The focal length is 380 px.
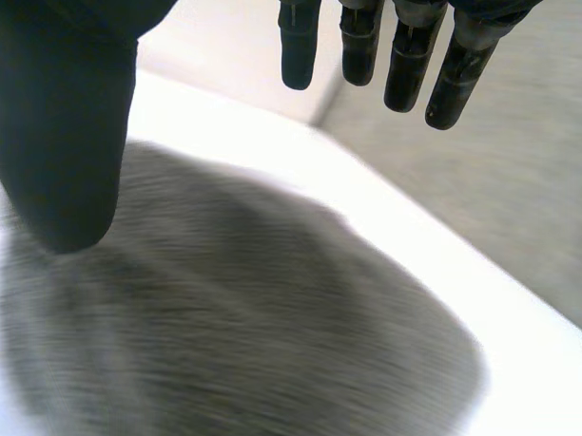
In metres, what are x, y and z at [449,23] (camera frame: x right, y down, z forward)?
(0.295, -0.364, 0.691)

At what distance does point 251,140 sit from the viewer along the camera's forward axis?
58.3cm

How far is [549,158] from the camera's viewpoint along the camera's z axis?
563 millimetres

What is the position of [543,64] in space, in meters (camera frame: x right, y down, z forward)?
(0.391, -0.239, 0.577)

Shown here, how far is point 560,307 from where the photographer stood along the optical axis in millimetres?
541

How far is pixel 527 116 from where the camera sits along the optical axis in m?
0.589

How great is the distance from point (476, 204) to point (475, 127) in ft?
0.441

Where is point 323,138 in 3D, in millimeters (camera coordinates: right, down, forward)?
(75, -183, 857)

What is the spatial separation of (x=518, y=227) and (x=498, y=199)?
5.5 cm

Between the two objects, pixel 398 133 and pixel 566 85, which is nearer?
pixel 566 85

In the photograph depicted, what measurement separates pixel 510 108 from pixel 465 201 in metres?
0.166

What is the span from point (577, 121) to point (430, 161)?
0.745ft

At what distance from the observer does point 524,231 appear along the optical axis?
0.581m

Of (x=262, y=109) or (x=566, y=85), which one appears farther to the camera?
(x=262, y=109)

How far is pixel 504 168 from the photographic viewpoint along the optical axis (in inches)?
23.96

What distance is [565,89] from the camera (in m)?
0.554

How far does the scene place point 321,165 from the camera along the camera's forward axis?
25.33 inches

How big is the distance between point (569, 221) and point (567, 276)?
0.079 m

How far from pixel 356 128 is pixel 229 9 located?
35.7 cm

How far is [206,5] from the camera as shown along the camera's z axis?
25.08 inches
